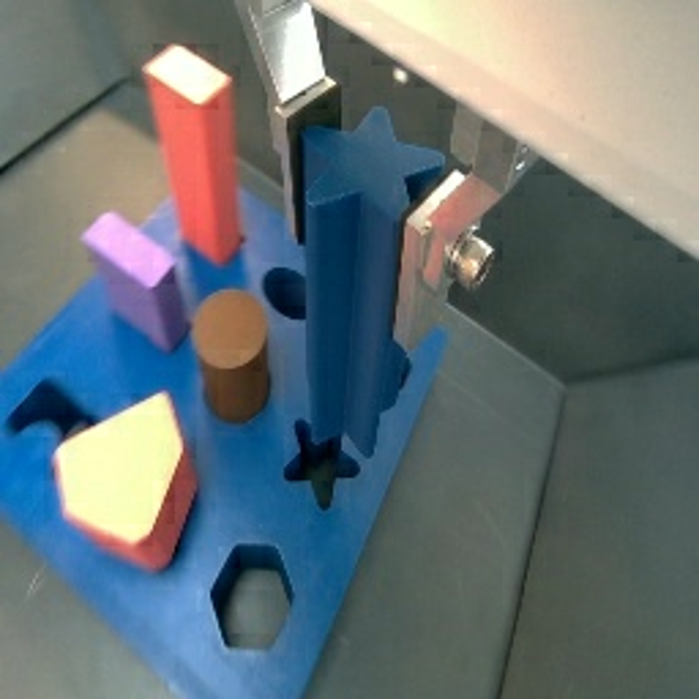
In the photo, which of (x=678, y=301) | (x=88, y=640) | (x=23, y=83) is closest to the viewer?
(x=88, y=640)

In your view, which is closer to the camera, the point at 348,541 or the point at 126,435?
the point at 126,435

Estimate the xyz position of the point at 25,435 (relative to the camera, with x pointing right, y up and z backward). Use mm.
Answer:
(-184, -38, -246)

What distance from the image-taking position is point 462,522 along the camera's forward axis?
0.309m

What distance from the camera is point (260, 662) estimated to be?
214 millimetres

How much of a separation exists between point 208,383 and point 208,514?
0.056 m

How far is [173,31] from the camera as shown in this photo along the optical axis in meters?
0.414

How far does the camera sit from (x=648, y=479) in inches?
10.81

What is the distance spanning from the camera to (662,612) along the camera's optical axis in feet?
0.762

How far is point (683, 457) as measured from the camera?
0.882 feet

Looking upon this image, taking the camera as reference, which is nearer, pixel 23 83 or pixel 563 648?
pixel 563 648

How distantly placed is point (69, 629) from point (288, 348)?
0.183m

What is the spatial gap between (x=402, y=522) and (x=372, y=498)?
59 millimetres

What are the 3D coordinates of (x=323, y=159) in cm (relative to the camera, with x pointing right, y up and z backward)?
(-0.5, 4.2, -12.7)

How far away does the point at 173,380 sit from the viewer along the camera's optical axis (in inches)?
10.69

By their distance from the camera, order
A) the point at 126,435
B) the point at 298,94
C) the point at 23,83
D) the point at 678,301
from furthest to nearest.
the point at 23,83 → the point at 678,301 → the point at 126,435 → the point at 298,94

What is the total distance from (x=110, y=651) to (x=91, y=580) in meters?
0.054

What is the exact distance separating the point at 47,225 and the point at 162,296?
20.7 cm

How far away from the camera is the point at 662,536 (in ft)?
0.825

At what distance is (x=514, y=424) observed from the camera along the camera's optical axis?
13.66 inches

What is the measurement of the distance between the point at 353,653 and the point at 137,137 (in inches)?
16.05

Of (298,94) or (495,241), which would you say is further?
(495,241)

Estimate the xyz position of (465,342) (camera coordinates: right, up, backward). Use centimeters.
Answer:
(10.9, 0.4, -37.5)
